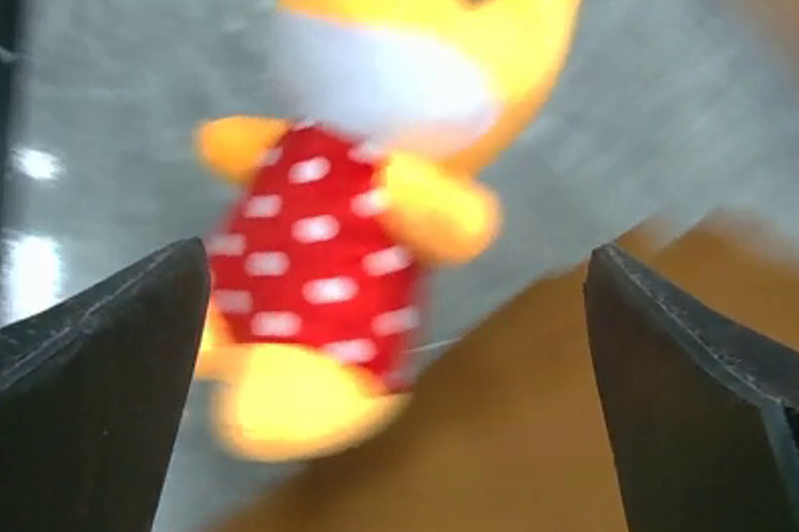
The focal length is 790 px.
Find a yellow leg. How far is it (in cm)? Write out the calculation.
Position in the image: (290, 406)
Endpoints: (287, 460), (326, 356)
Size in pixels = √((326 - 287)² + (460 - 356)²) = 111 px
Actual size ≈ 3.2 cm
Depth = focal length · actual size / size in pixels = 790 · 3.2 / 111 = 22.8 cm
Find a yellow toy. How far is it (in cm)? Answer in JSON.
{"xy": [414, 75], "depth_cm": 24.3}
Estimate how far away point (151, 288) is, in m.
0.120
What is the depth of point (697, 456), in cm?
8.7
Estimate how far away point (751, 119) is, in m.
0.475
